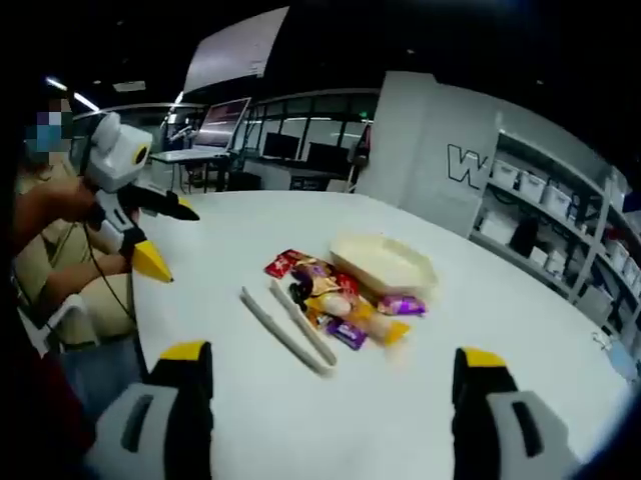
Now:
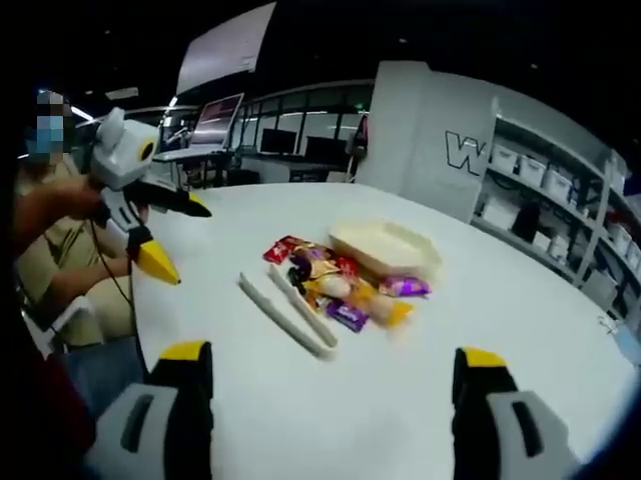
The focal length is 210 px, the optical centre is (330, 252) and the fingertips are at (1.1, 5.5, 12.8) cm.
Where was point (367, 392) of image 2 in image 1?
[363, 408]
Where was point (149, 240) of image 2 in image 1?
[143, 240]
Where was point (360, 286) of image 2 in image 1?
[359, 305]
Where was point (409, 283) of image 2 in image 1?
[406, 302]
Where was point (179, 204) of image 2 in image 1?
[169, 208]
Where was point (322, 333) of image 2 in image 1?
[322, 351]
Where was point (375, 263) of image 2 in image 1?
[374, 281]
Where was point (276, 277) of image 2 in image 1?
[278, 292]
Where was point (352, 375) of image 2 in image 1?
[349, 392]
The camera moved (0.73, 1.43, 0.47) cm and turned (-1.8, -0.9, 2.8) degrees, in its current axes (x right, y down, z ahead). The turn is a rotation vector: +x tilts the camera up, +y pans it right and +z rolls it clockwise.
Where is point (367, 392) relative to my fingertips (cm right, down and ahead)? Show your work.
Same point in image 1: (363, 408)
Lens distortion: too large to triangulate
Estimated depth ≈ 14.1 cm
Right of the camera ≈ 3.0 cm
Down from the camera ≈ 11.4 cm
From the fingertips = (right, down, depth) − fingertips = (3.0, 11.4, 14.1) − (1.1, 5.5, 12.8) = (1.9, 5.9, 1.3) cm
Between the fingers? no
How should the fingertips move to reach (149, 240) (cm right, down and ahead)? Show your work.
Same point in image 1: (143, 240)
Lens distortion: too large to triangulate
Estimated depth ≈ 13.9 cm
Right of the camera ≈ -16.5 cm
Down from the camera ≈ -1.1 cm
From the fingertips = (right, down, depth) − fingertips = (-16.5, -1.1, 13.9) − (1.1, 5.5, 12.8) = (-17.6, -6.6, 1.1) cm
Between the fingers? no
